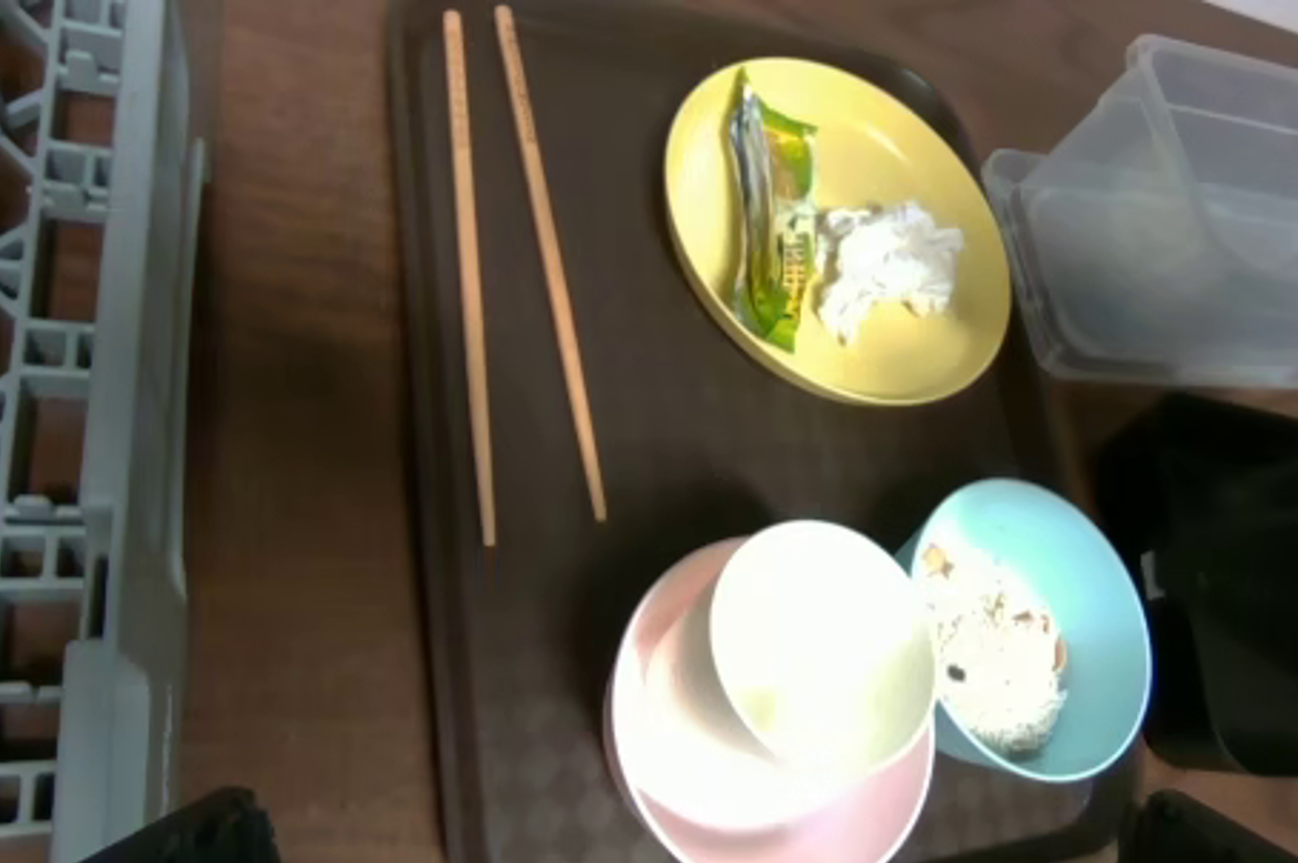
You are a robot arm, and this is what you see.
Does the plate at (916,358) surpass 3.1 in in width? yes
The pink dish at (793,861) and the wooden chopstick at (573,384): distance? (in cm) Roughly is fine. I'd say 19 cm.
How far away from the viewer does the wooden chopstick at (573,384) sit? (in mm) 363 mm or so.
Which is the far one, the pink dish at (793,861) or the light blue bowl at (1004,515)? That's the light blue bowl.
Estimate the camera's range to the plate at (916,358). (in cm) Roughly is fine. I'd say 44 cm.
